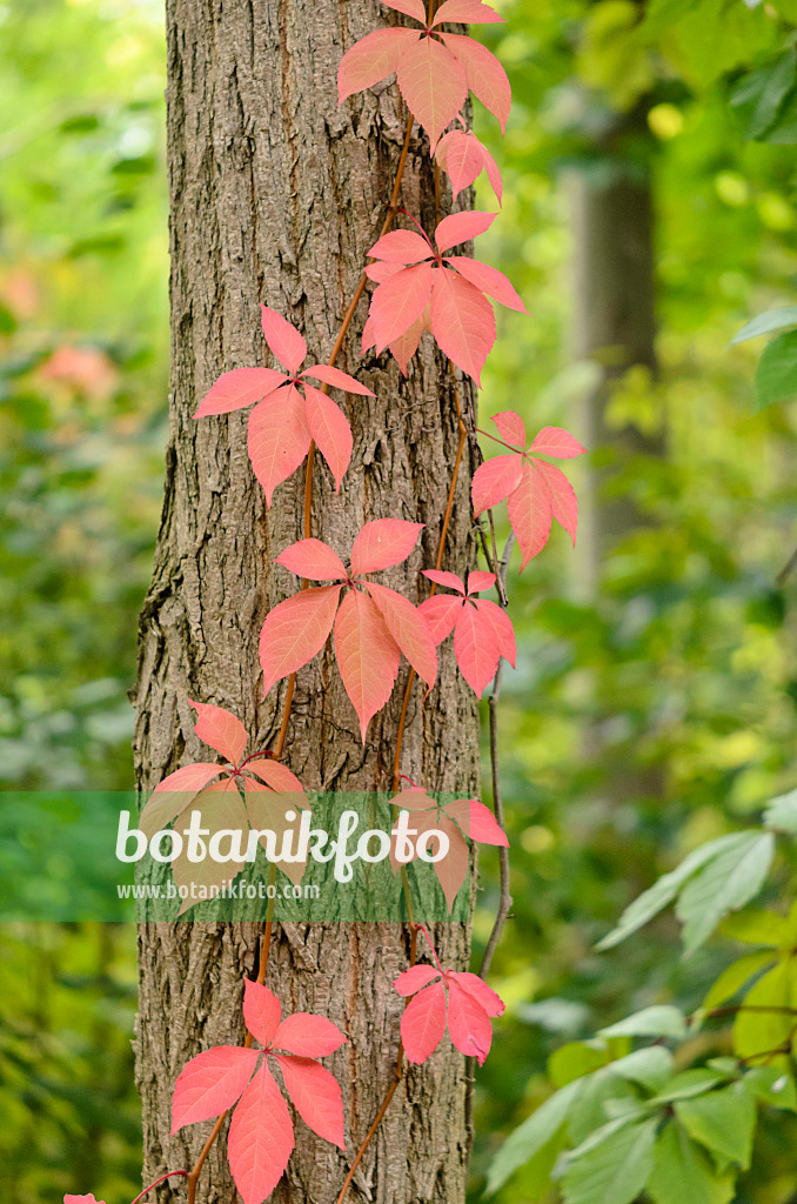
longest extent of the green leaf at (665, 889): 11.0 centimetres
